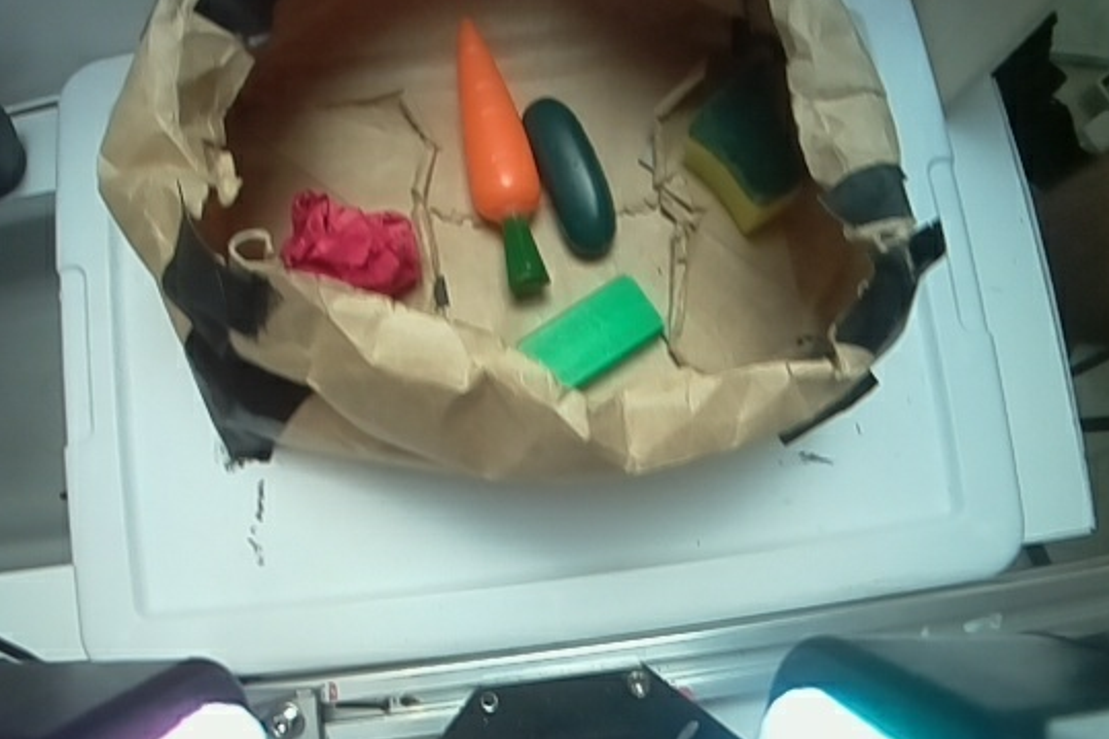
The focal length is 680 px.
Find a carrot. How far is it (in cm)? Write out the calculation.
Location: (494, 126)
Opposite edges: (468, 161), (529, 153)
Size in the image = √((529 − 468)² + (161 − 153)²) = 62 px
Physical size ≈ 2.6 cm
Distance from the camera = focal length × physical size / size in the image = 680 × 2.6 / 62 = 28.5 cm
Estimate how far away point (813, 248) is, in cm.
26.2
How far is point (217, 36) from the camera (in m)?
0.206
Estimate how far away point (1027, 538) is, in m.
0.270
